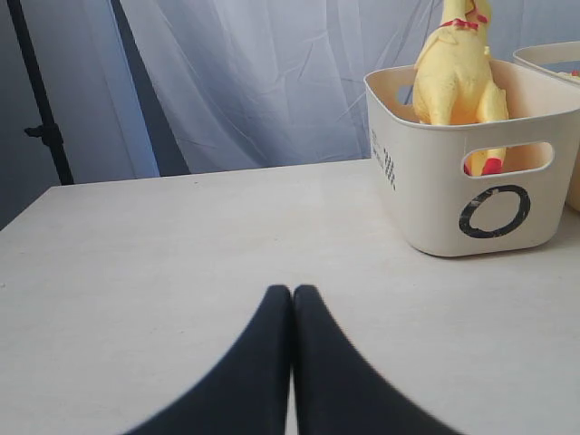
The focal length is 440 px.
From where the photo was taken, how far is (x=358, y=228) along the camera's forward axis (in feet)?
1.714

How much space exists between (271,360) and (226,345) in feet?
1.054

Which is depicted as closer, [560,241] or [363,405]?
[363,405]

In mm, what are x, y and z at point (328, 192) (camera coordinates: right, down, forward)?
(54, -6, 612)

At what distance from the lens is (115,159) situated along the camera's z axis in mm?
1090

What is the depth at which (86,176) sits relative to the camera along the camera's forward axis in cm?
109.1

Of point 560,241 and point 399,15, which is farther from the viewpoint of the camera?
point 399,15

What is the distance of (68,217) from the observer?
0.632 meters

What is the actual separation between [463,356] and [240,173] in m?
0.447

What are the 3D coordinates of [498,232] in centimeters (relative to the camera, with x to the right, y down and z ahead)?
(20.2, 3.4, 43.4)

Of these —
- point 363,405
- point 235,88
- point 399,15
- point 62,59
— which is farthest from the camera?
point 62,59

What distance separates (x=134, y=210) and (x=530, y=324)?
1.625ft

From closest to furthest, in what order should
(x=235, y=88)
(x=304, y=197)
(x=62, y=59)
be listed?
(x=304, y=197) < (x=235, y=88) < (x=62, y=59)

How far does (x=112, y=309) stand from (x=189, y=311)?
8.0 cm

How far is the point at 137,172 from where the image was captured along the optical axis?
43.58 inches

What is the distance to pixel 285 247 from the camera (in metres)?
0.503

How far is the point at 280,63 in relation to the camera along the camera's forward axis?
80.9 cm

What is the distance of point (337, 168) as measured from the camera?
0.681 meters

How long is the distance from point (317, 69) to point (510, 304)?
544 millimetres

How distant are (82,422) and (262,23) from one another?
2.129 feet

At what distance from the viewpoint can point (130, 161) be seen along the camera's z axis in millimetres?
1093

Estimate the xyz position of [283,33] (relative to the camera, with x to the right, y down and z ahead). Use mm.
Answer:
(-10, -284, 776)

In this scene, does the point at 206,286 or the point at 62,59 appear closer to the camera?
the point at 206,286
